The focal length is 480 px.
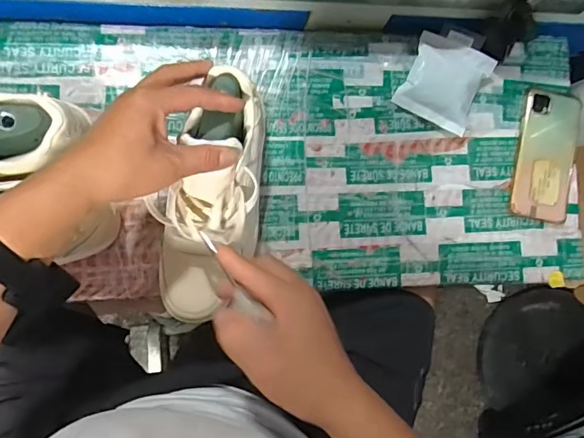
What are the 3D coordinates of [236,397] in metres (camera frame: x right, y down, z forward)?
(-0.056, 0.178, 0.474)

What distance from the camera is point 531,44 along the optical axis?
0.616m

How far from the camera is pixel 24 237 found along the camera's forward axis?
330 millimetres

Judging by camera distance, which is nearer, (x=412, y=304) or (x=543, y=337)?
(x=412, y=304)

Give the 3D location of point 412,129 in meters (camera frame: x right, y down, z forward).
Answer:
(0.151, -0.112, 0.594)

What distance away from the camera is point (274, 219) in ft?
1.849

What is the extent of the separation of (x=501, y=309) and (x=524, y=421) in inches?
11.31

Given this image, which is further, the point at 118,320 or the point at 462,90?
the point at 118,320

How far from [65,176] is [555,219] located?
56.0cm

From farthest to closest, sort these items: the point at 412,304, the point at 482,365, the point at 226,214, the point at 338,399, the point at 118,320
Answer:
1. the point at 482,365
2. the point at 118,320
3. the point at 412,304
4. the point at 226,214
5. the point at 338,399

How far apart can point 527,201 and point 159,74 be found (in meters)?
0.459

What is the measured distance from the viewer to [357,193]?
57.8 cm

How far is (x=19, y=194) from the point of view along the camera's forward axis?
1.102 feet

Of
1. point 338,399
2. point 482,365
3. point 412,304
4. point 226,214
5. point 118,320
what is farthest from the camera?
point 482,365

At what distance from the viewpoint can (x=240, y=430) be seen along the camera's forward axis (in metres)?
0.404

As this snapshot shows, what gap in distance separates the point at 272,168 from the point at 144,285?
20.0 centimetres

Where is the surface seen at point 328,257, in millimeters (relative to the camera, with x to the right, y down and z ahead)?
(44, 46, 567)

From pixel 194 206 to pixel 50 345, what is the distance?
0.836ft

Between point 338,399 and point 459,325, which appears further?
point 459,325

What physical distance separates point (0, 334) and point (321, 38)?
18.17 inches

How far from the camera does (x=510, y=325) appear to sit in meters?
1.316

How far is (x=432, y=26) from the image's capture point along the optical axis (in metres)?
0.594

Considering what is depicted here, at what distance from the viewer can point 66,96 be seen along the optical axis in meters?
0.543
